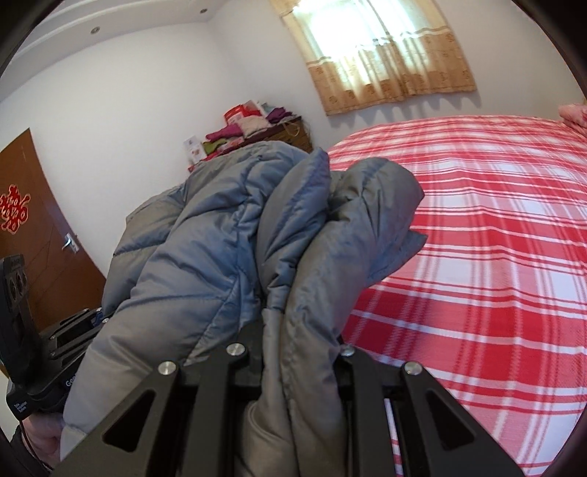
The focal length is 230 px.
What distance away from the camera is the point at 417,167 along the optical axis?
0.431 metres

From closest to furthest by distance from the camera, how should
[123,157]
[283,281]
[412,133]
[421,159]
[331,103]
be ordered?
1. [283,281]
2. [421,159]
3. [412,133]
4. [123,157]
5. [331,103]

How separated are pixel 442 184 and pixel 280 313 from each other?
411mm

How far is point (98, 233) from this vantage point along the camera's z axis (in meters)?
1.303

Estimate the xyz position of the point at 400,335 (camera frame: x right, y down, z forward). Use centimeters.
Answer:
(10.7, 8.0, 18.2)

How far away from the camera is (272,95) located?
2.063 metres

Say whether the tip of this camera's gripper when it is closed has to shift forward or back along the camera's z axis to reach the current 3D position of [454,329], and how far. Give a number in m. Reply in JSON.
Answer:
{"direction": "forward", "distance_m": 0.025}

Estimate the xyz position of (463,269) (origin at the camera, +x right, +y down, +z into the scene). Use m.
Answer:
(0.197, 0.022, 0.193)

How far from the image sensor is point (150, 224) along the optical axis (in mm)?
196

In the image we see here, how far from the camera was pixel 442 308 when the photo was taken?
0.581 ft

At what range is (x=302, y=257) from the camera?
0.339 ft

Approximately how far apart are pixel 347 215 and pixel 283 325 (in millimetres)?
60

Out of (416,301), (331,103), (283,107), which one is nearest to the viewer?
(416,301)

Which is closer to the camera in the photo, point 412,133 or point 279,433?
point 279,433

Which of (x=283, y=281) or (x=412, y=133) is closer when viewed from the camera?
(x=283, y=281)

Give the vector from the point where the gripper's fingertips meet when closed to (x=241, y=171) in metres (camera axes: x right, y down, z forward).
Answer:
(-0.030, -0.086, 0.005)

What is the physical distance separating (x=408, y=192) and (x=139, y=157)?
2033 millimetres

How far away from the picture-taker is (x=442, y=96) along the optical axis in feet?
3.870

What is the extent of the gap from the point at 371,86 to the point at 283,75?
3.085 feet

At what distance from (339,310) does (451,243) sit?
237 millimetres

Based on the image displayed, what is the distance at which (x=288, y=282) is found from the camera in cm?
10.2

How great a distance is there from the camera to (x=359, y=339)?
201mm

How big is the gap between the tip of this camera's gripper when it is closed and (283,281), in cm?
3.6

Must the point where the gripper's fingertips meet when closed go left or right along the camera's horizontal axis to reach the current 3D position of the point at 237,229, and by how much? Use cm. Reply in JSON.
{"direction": "left", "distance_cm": 2.8}

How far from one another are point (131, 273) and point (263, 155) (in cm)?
14.9

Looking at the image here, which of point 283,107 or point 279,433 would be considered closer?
point 279,433

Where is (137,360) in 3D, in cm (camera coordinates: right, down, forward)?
(-8.1, 5.9, 9.1)
